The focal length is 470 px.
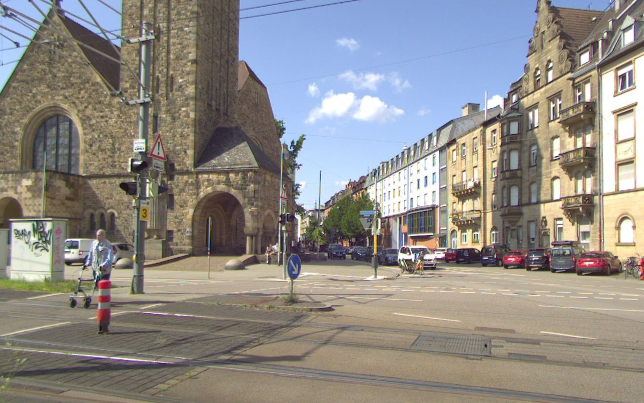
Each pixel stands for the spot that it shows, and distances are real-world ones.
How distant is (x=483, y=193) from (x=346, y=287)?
4370 centimetres

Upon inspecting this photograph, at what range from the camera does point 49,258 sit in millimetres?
15381

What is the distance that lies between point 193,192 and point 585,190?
3107 cm

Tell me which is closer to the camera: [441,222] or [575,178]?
[575,178]

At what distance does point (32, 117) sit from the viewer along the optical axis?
41.2 m

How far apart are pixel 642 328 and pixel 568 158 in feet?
114

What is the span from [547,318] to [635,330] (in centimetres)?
149

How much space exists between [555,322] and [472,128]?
52.6 m

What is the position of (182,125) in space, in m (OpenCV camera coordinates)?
(-10.72, -5.57, 36.24)

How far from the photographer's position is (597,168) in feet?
121

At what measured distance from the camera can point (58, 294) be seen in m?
12.0

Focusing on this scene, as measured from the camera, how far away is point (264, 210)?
116 ft

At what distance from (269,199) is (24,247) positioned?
21.5 metres

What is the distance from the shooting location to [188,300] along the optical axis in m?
10.9

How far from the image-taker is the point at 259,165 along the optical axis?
34231 millimetres

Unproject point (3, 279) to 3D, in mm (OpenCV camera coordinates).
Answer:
(-10295, 2423, 15021)

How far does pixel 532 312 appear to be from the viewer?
10.1m

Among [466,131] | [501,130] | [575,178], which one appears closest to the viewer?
[575,178]

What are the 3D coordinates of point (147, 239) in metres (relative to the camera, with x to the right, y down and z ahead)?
(-13.45, 2.87, 35.80)

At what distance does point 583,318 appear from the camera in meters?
9.21

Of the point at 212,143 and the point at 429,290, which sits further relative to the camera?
the point at 212,143

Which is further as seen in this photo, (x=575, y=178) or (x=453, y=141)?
(x=453, y=141)

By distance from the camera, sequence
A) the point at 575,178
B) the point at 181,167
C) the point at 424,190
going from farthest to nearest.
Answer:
1. the point at 424,190
2. the point at 575,178
3. the point at 181,167
